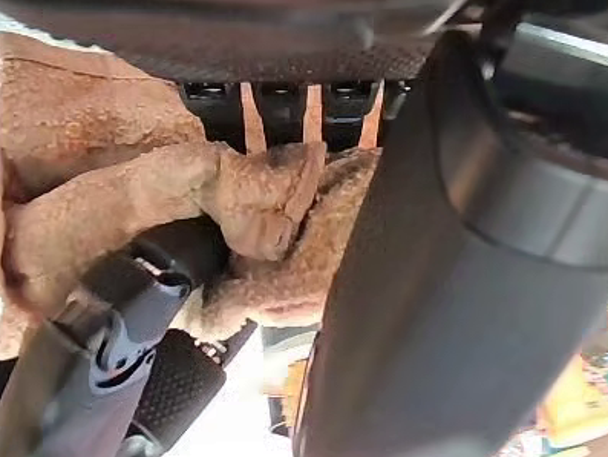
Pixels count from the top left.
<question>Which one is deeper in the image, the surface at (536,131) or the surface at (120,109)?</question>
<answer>surface at (120,109)</answer>
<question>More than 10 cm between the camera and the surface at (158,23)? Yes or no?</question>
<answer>No.</answer>
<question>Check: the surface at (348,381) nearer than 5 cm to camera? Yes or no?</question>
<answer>No.</answer>
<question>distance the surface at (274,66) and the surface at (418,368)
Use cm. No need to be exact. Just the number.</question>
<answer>5</answer>
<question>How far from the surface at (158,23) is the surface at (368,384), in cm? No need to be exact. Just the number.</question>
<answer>6</answer>
